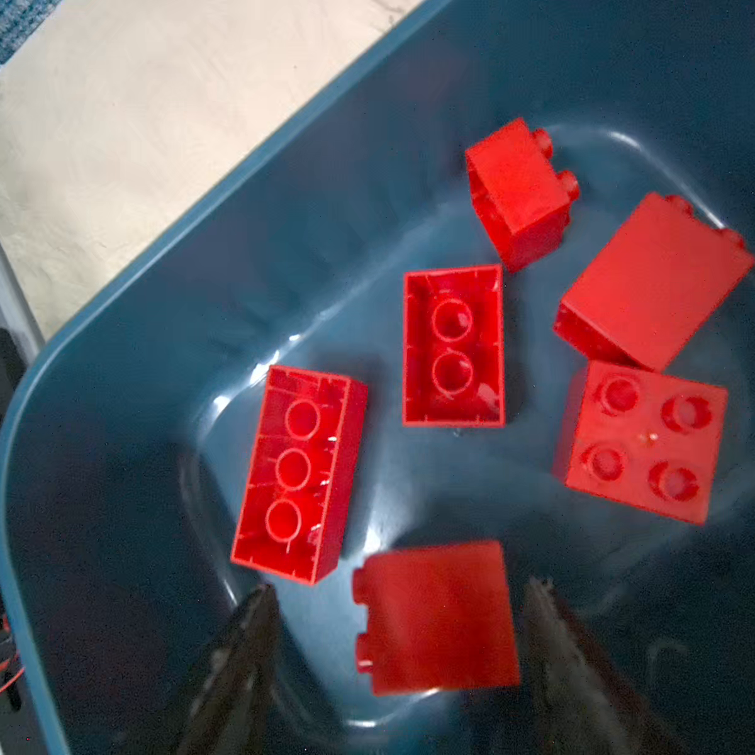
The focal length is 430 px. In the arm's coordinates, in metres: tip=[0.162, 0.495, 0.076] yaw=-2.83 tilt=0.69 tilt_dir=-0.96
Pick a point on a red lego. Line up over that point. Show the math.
Red lego: pixel (435, 640)
Spot straight below the gripper: (424, 586)
Error right in the picture ≈ 0.003 m
Error up in the picture ≈ -0.013 m
Picture right, in the arm's axes = (cos(yaw), sin(yaw)) = (cos(-2.83), sin(-2.83)) = (-0.952, -0.307)
Picture up, in the arm's axes = (-sin(yaw), cos(yaw)) = (0.307, -0.952)
Move = error right · picture right + error up · picture up = 0.003 · (-0.952, -0.307) + (-0.013) · (0.307, -0.952) = (-0.007, 0.011) m
New position = tip + move = (0.162, 0.495) + (-0.007, 0.011) = (0.155, 0.506) m
Length of the move = √((-0.007)² + 0.011²) = 0.013 m
Lined up before moving (within 0.02 m)? 0.013 < 0.02, so yes
